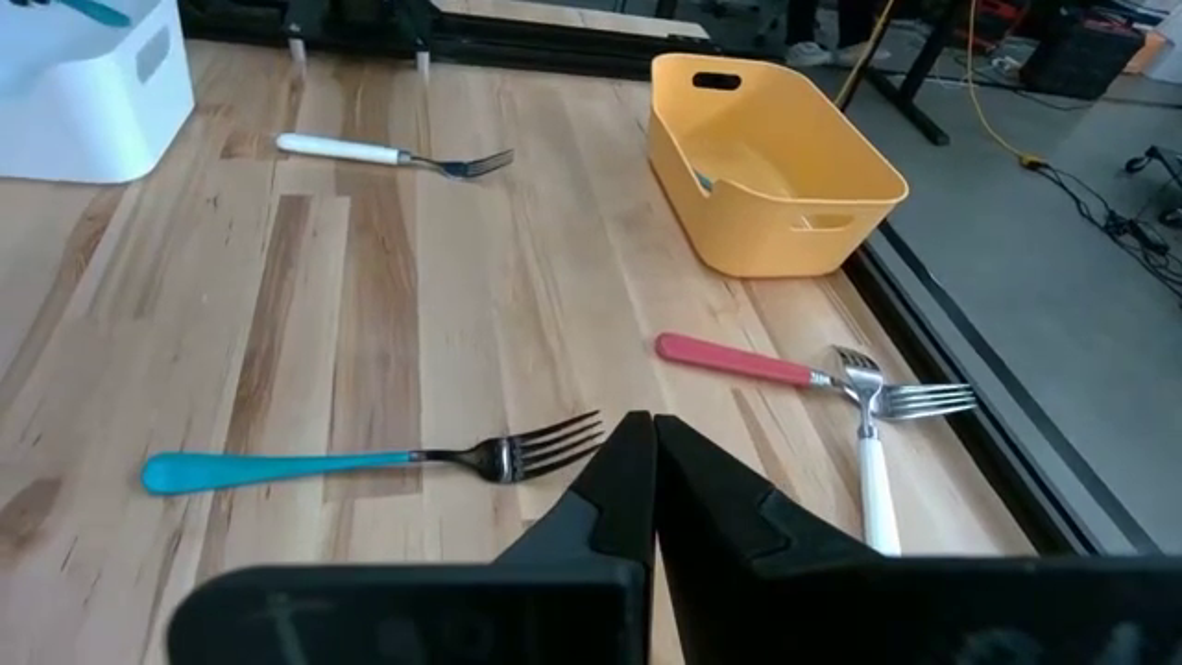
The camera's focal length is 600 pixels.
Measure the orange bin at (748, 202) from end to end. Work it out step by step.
Actual size: about 21.7 cm
Edges: (652, 67), (844, 259)
Apparent size = sqrt((844 - 652)^2 + (259 - 67)^2) = 272 px
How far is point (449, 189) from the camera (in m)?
0.442
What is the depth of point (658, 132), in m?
0.480
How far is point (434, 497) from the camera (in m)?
0.279
